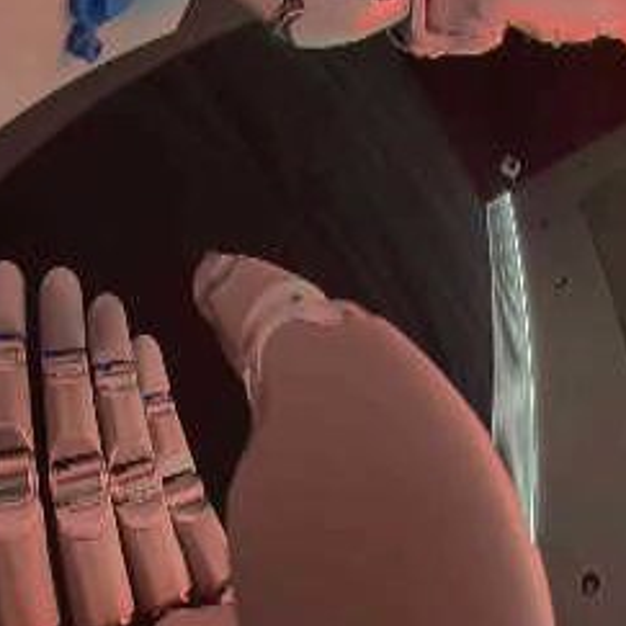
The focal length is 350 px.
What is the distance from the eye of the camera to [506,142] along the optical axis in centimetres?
248.6

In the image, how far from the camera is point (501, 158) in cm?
258.5

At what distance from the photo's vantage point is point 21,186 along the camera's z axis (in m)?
0.22

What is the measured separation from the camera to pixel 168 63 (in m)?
0.39

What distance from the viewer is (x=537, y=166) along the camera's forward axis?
2474mm

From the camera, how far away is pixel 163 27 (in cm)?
29.7

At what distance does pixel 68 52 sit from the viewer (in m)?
0.19

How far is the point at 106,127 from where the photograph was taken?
0.30 m

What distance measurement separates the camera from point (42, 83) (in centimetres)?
18.3

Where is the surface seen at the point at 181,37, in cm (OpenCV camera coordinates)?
(-15.3, -29.1, 38.2)
